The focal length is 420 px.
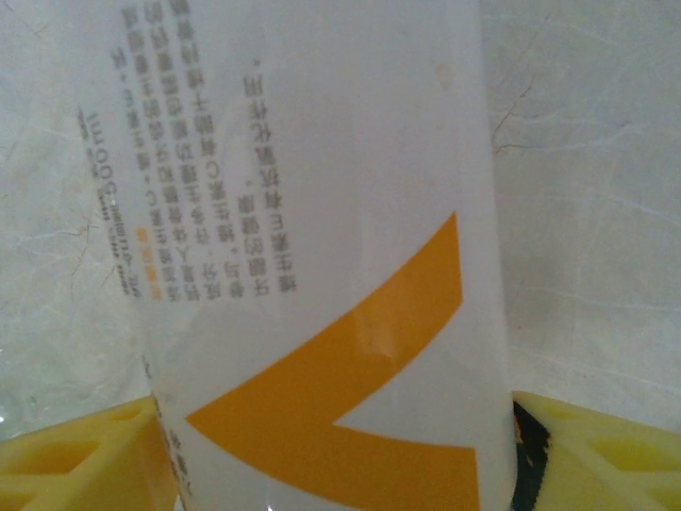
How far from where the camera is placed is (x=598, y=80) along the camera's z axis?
96mm

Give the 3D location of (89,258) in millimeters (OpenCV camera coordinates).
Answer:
(-79, 0, 133)

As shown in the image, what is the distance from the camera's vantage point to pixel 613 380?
0.108m

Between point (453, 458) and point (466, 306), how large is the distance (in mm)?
24

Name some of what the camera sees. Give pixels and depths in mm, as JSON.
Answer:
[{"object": "table", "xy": [596, 160], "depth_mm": 99}, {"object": "white bottle", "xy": [319, 192], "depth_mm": 56}]

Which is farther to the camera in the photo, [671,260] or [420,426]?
[671,260]

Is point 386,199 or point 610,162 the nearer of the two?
point 386,199

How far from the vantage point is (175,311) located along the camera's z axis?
0.202 feet

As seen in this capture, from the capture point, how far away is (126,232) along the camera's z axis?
0.061 m

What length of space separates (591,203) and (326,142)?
0.078 metres

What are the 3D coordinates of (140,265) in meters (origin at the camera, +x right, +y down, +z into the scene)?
(-0.029, 0.001, 0.062)

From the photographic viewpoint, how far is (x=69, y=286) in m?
0.137

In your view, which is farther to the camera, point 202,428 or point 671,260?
point 671,260

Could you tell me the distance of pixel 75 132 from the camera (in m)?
0.125

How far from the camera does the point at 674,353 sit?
10.4 centimetres

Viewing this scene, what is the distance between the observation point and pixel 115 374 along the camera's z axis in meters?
0.140

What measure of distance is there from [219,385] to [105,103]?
1.69 inches

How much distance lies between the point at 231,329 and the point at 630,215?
97 mm
